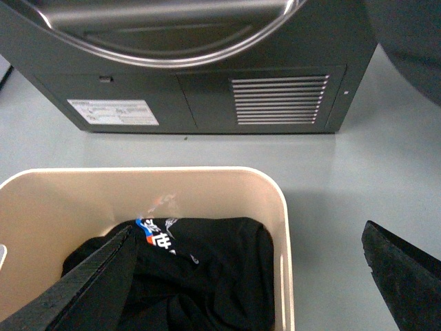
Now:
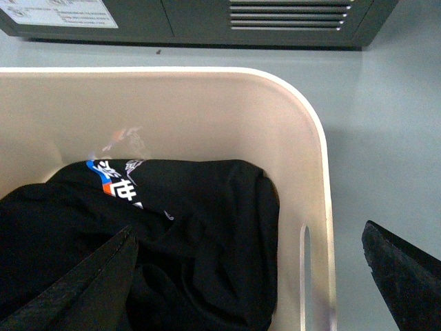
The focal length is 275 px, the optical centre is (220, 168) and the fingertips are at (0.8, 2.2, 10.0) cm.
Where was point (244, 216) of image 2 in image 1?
[249, 256]
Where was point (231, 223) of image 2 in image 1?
[241, 262]
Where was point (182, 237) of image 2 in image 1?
[205, 275]
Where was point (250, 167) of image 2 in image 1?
[253, 222]
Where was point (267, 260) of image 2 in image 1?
[267, 288]
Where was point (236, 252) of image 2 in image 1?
[244, 284]
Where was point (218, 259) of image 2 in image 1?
[232, 290]
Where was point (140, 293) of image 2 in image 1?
[176, 316]
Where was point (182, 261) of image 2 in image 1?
[206, 293]
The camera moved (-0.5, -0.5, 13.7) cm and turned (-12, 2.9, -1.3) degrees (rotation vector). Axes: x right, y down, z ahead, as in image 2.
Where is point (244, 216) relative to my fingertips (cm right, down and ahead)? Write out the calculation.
In image 1: (249, 256)
Lens distortion: small
With the camera's turn undone = (249, 256) rotated by (12, -2.9, 1.3) degrees = (233, 196)
Parallax in y = 196 - 216 = -20 px
Pixels from centre = 196 - 168 = 28 px
Depth = (focal length * move down - pixels from centre * move ahead) / parallax = (275 * (-0.5) - 28 * 13.7) / (-20) = (-137.5 - 383.6) / (-20) = -521.1 / (-20) = 26.1 cm
Right of the camera = (x - centre x) * depth / focal length = (244 - 220) * 26.1 / 275 = 2.3 cm
Down from the camera = (y - centre y) * depth / focal length = (216 - 168) * 26.1 / 275 = 4.6 cm
From the fingertips = (right, down, depth) - fingertips = (2.3, 4.6, 26.1) - (0.8, 2.2, 10.0) = (1.5, 2.4, 16.1) cm
Would the fingertips close on that exact spot? no
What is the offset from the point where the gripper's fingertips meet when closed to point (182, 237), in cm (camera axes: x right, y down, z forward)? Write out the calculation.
In image 1: (205, 275)
Lens distortion: small
With the camera's turn undone = (205, 275) rotated by (12, -2.9, 1.3) degrees = (191, 213)
Parallax in y = 213 - 237 = -24 px
Pixels from centre = 213 - 168 = 45 px
Depth = (focal length * move down - pixels from centre * move ahead) / parallax = (275 * (-0.5) - 45 * 13.7) / (-24) = (-137.5 - 616.5) / (-24) = -754 / (-24) = 31.4 cm
Right of the camera = (x - centre x) * depth / focal length = (182 - 220) * 31.4 / 275 = -4.3 cm
Down from the camera = (y - centre y) * depth / focal length = (237 - 168) * 31.4 / 275 = 7.9 cm
From the fingertips = (right, down, depth) - fingertips = (-4.3, 7.9, 31.4) - (0.8, 2.2, 10.0) = (-5.1, 5.7, 21.4) cm
Would the fingertips close on that exact spot? no
